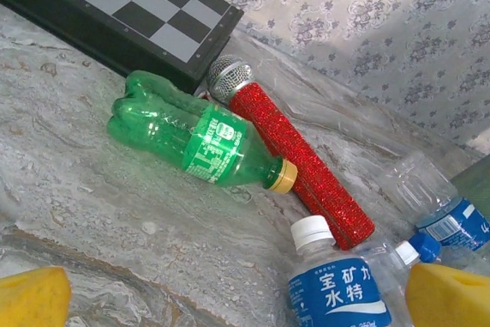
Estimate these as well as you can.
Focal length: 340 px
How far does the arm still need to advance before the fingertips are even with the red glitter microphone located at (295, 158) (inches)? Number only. 8.7
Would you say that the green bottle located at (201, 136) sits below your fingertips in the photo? no
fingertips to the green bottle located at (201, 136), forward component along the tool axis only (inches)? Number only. 6.6
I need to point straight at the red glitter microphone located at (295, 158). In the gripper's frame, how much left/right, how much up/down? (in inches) 2.3 right and 2.6 down
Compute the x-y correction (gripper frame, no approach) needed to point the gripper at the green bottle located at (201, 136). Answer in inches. 1.0 left and 0.9 down
